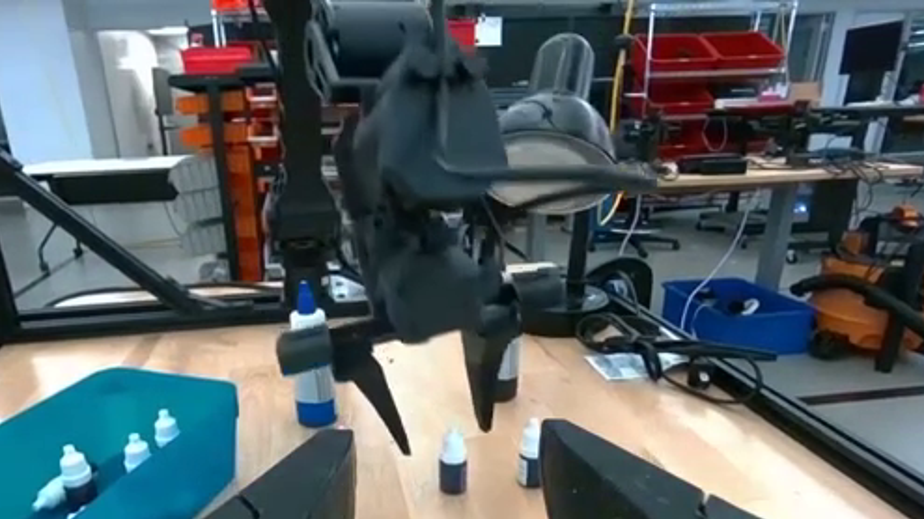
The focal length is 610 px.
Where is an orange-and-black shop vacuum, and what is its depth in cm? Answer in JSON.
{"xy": [880, 290], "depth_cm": 219.6}
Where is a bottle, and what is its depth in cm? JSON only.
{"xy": [307, 392], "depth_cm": 49.6}
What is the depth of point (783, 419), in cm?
47.8
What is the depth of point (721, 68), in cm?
299.4
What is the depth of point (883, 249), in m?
2.274
